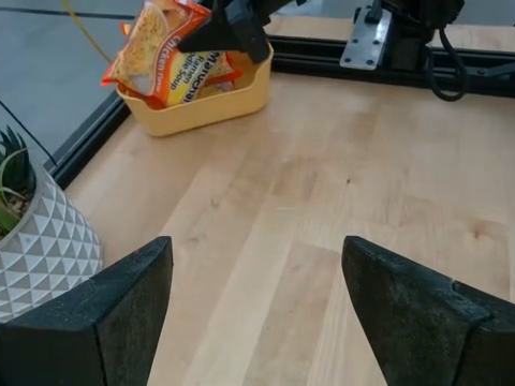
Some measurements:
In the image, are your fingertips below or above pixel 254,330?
above
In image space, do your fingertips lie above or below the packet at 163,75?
below
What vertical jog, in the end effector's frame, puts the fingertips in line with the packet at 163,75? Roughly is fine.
0.05 m up
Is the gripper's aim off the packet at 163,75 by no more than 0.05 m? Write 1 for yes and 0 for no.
0
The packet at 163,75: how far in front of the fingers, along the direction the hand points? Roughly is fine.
0.35 m
